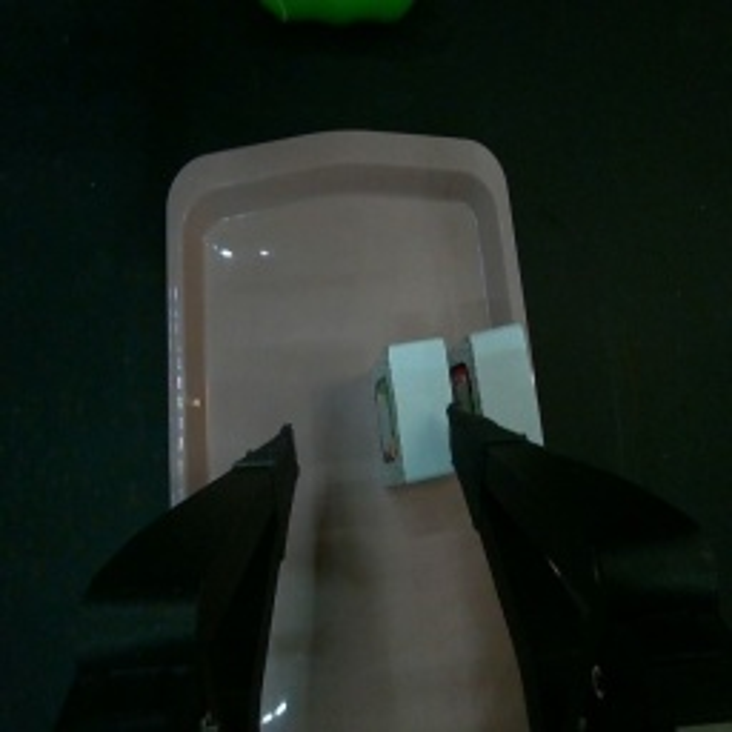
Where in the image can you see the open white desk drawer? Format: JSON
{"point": null}
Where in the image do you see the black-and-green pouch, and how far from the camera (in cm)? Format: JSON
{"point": null, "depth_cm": null}
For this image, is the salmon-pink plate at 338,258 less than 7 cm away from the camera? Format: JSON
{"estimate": false}
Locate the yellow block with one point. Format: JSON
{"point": null}
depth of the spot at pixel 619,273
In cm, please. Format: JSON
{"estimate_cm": 18.9}
